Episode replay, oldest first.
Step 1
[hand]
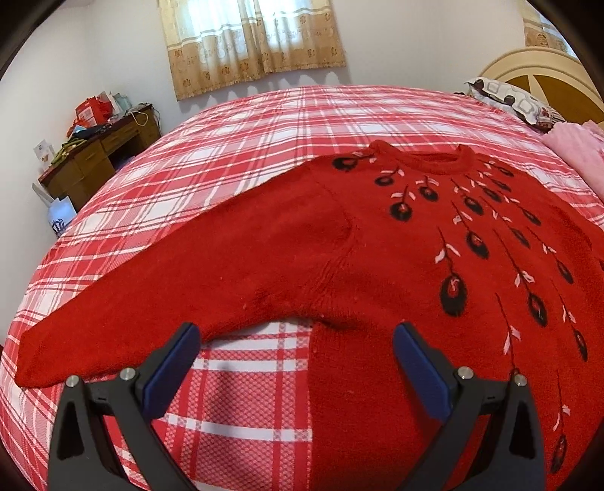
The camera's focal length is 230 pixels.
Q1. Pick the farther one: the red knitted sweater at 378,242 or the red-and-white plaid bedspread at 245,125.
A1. the red-and-white plaid bedspread

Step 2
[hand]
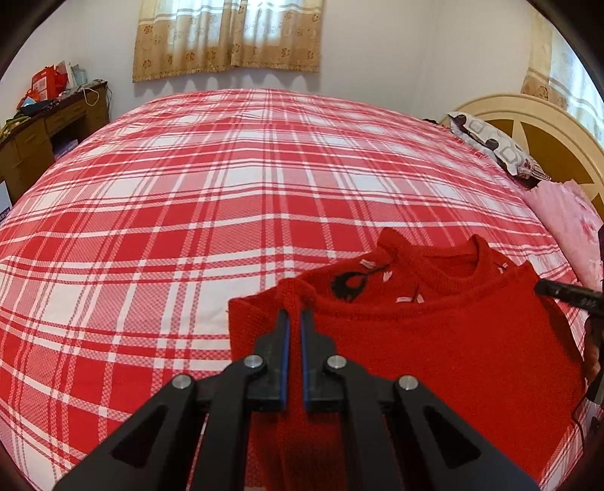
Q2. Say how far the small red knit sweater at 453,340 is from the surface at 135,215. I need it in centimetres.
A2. approximately 31.1 centimetres

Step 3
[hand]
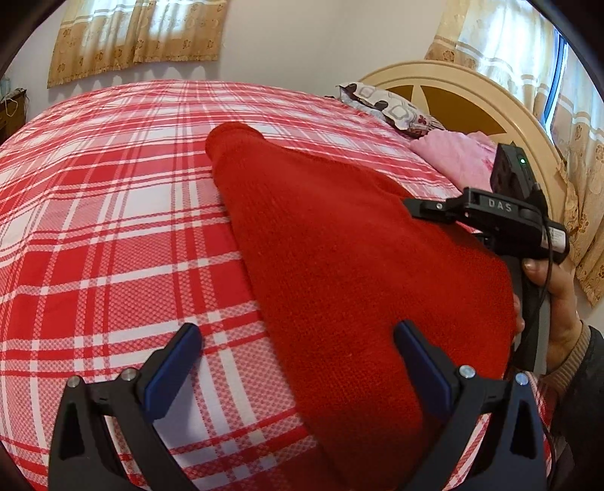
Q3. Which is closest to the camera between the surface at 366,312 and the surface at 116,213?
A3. the surface at 366,312

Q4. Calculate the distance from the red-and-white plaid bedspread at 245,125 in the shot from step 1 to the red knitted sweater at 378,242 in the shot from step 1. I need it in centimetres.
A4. approximately 49.4 centimetres

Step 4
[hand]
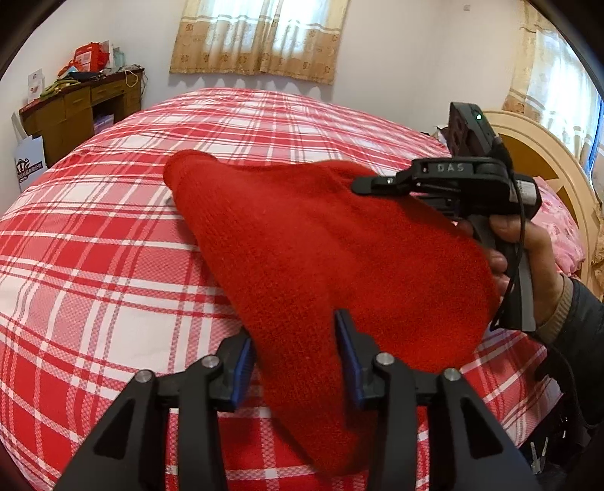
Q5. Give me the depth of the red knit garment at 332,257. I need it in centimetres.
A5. approximately 14.0 centimetres

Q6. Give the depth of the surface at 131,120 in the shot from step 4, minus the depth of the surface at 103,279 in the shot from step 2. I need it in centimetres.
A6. 25.9 centimetres

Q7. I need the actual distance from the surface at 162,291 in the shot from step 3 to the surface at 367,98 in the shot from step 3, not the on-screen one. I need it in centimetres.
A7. approximately 119.7 centimetres

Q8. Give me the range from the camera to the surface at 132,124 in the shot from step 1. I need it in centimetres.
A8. approximately 136.6 centimetres

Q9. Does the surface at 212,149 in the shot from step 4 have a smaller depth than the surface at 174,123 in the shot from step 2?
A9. yep

